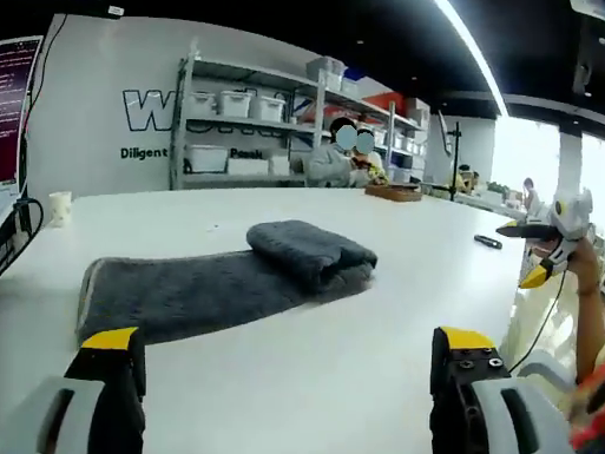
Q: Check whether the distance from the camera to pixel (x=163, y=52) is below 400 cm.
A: Yes
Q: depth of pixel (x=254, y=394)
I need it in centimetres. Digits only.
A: 16.7
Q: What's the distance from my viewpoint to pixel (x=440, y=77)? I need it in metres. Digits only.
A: 3.525
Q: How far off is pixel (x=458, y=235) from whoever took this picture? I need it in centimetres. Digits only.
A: 75.2
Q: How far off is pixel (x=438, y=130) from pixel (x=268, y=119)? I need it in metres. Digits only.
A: 4.520
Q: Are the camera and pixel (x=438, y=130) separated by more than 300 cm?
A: Yes
